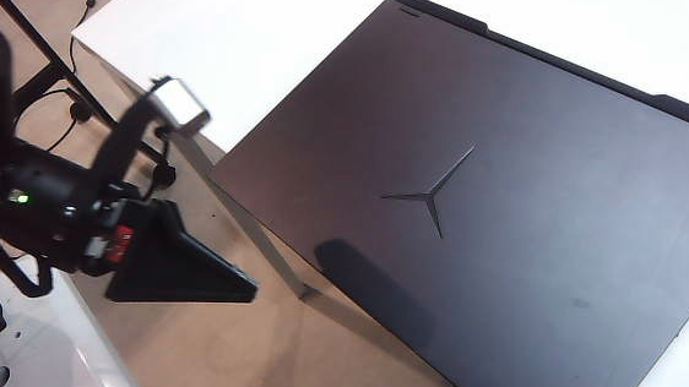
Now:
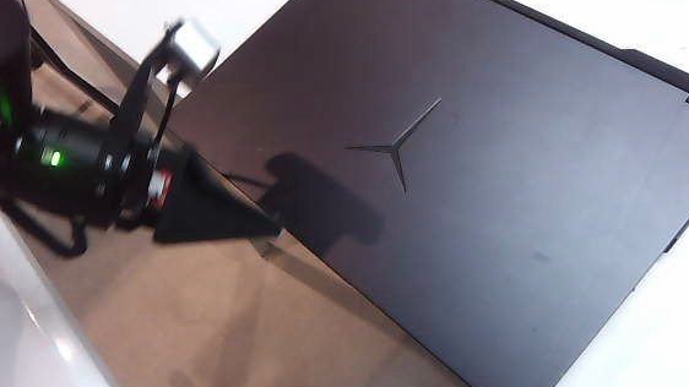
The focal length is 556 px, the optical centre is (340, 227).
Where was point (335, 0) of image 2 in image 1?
[369, 57]
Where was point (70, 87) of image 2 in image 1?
hidden
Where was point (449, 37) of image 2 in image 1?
[480, 88]
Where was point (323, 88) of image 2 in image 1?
[359, 140]
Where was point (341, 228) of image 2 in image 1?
[379, 275]
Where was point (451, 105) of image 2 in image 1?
[484, 154]
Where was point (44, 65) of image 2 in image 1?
[92, 118]
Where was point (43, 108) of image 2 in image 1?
moved
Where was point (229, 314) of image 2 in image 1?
[268, 356]
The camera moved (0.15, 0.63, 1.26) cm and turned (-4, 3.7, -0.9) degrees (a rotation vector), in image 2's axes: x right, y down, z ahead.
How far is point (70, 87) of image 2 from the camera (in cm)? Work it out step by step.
Same point in image 1: hidden, so can't triangulate
Estimated depth ≈ 160.1 cm
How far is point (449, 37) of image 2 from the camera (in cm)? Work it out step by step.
Same point in image 1: (480, 88)
Lens distortion: small
With the camera's turn undone = (480, 88) rotated by (4, -3.7, 0.9) degrees = (447, 50)
Shift in y = 50 - 37 = 13 px
Pixels from centre = 50 - 227 = -177 px
Depth = (focal length · move down - pixels from centre · move ahead) / shift = (556 · 0.63 - (-177) · 1.26) / 13 = (350.28 - (-223.02)) / 13 = 573.3 / 13 = 44.1 cm
